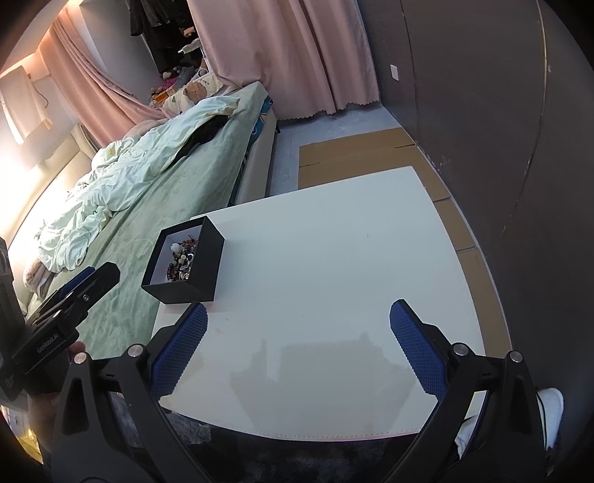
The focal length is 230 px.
Which is closer: point (196, 78), point (449, 101)? point (449, 101)
Depth reading at point (167, 381)? 6.1 cm
Point (352, 222) — depth? 31.6 cm
